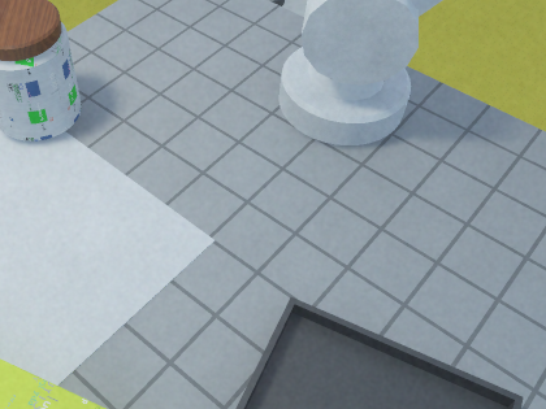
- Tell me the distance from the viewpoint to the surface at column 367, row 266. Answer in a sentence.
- The surface at column 367, row 266 sits 0.501 metres from the camera.
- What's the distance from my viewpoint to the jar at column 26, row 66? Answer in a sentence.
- Seen from the camera, the jar at column 26, row 66 lies at a depth of 0.483 metres.
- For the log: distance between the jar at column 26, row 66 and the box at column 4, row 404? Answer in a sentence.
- The jar at column 26, row 66 and the box at column 4, row 404 are 0.260 metres apart.
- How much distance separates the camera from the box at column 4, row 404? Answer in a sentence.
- The box at column 4, row 404 is at a depth of 0.361 metres.
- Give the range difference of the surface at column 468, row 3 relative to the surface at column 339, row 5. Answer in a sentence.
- From the camera, the surface at column 468, row 3 is more distant than the surface at column 339, row 5 by 1.402 metres.
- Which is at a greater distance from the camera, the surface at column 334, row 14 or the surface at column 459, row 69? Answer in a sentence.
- For the surface at column 334, row 14 versus the surface at column 459, row 69, the deeper object is the surface at column 459, row 69.
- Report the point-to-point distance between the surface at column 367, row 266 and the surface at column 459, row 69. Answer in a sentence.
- The real-world distance between the surface at column 367, row 266 and the surface at column 459, row 69 is approximately 1.315 metres.
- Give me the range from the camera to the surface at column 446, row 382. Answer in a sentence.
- Judging by eye, the surface at column 446, row 382 is 0.446 metres from the camera.
